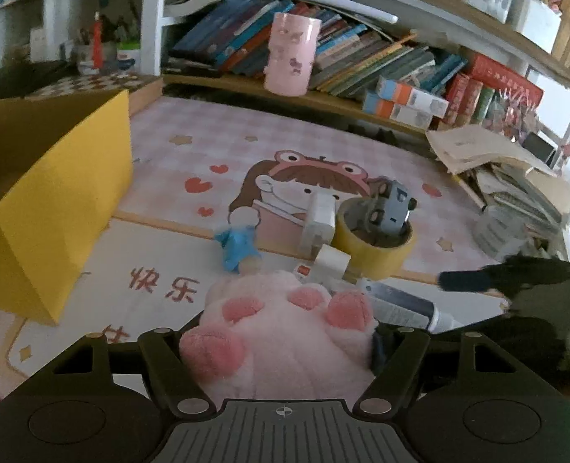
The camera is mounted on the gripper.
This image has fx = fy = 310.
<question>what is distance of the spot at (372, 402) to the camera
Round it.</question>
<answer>2 in</answer>
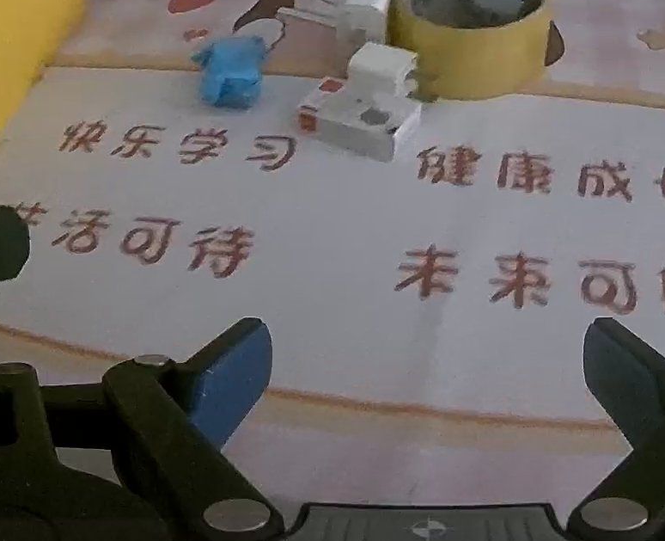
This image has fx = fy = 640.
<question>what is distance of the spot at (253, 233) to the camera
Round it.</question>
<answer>11 in</answer>
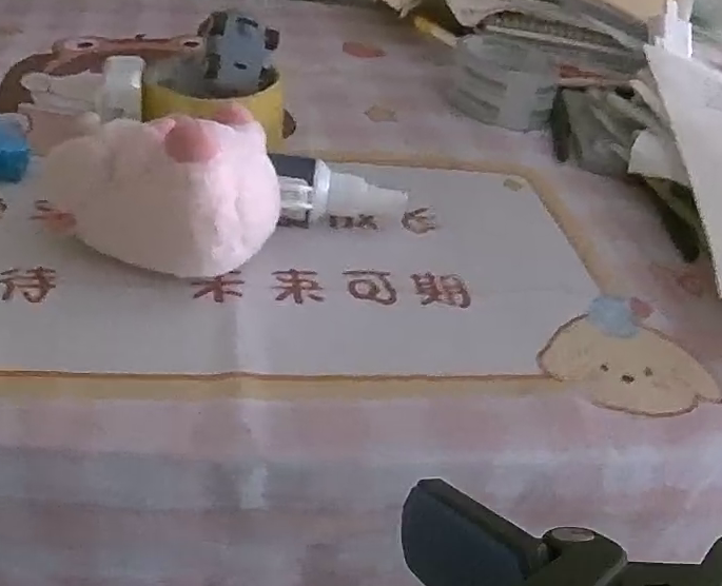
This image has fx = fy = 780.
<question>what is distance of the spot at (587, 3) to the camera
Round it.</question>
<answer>25 in</answer>
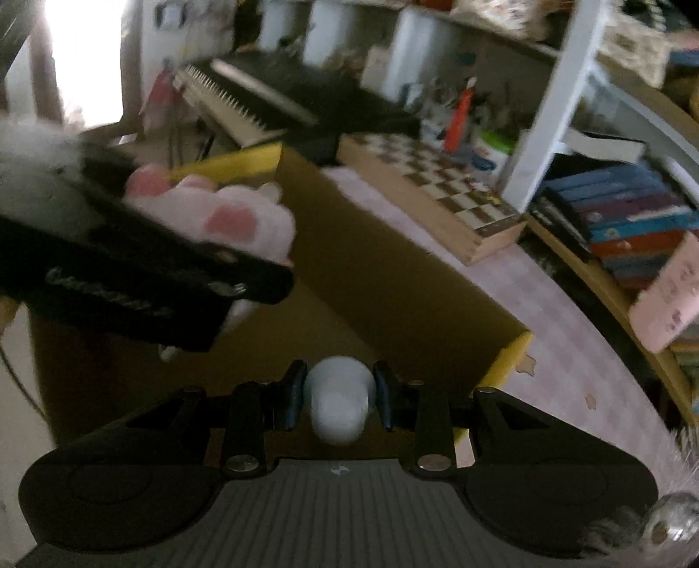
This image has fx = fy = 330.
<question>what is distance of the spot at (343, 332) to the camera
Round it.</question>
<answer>11 in</answer>
